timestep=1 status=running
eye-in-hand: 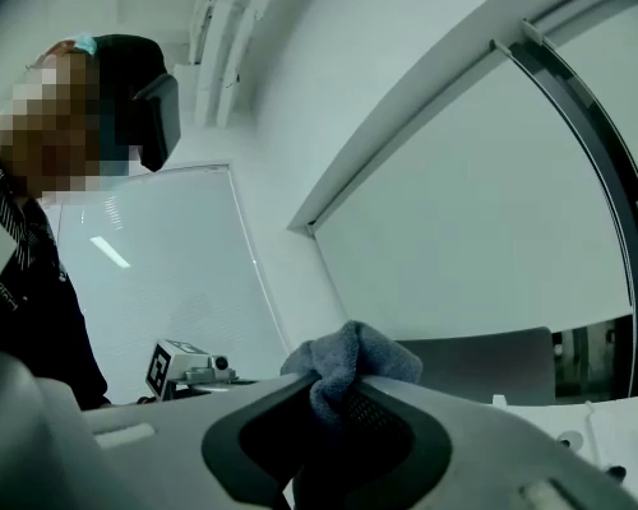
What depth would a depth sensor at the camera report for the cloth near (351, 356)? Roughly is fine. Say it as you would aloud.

Nine centimetres

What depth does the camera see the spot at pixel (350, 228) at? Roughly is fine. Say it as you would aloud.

Ninety-eight centimetres

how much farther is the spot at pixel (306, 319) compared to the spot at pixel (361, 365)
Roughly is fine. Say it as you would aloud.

One hundred centimetres

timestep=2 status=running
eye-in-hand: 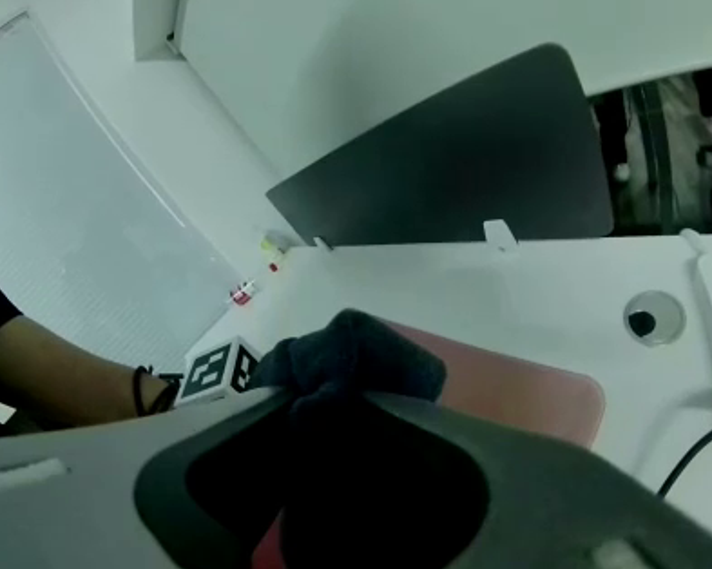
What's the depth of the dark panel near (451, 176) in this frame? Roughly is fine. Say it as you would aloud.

Thirty-five centimetres

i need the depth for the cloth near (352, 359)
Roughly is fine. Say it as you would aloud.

Eleven centimetres

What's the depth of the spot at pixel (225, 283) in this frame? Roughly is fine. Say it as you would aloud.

Ninety-seven centimetres

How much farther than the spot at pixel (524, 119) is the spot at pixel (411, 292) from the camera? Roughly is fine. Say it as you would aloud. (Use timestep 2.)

Twenty-two centimetres

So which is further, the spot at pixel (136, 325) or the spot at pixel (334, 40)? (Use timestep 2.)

The spot at pixel (136, 325)

